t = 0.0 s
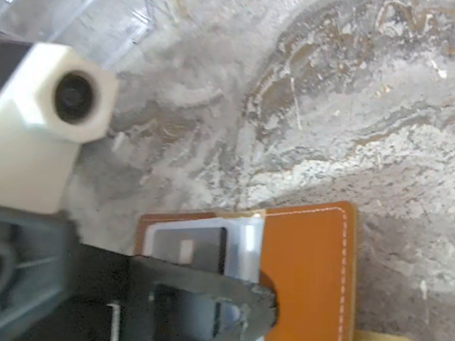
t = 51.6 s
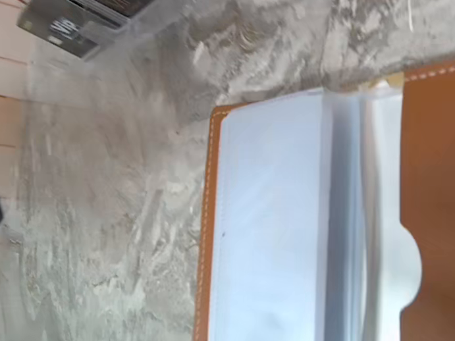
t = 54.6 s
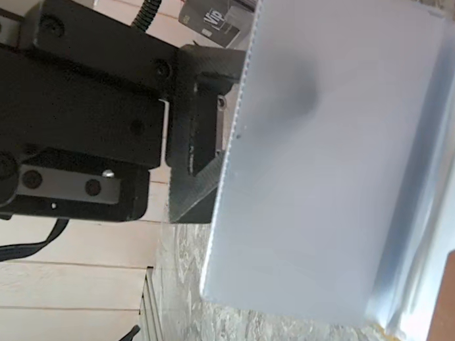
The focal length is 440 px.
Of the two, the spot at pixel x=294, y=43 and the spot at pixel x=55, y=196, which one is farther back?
The spot at pixel x=55, y=196
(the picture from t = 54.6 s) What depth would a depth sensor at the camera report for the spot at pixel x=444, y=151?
12.6cm
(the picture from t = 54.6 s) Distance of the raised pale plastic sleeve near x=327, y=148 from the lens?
13.1cm
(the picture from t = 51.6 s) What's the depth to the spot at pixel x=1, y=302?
61.3cm
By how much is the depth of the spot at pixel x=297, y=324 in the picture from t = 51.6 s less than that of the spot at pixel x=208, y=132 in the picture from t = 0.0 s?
10.9cm
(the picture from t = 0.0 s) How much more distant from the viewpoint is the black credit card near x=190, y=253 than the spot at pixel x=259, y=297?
4.7cm
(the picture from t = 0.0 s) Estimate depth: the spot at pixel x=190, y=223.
23.6cm
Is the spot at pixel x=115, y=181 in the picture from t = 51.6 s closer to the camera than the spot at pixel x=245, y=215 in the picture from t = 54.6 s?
No
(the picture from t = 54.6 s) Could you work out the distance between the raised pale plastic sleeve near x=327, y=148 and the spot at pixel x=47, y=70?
9.6cm
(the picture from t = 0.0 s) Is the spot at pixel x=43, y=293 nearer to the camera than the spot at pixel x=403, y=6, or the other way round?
The spot at pixel x=43, y=293
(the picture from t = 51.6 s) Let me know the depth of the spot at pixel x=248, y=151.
17.5cm
